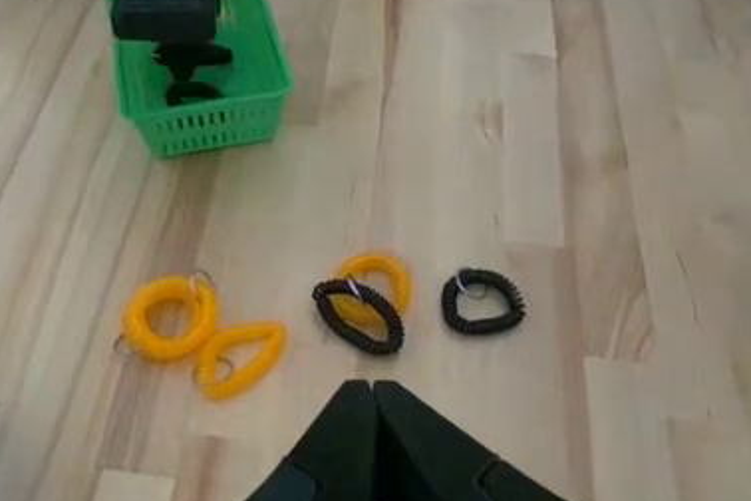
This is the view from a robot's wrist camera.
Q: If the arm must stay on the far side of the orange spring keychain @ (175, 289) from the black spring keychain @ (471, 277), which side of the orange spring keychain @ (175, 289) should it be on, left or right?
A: left
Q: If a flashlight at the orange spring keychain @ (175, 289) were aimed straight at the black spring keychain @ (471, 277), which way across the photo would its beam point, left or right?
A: right
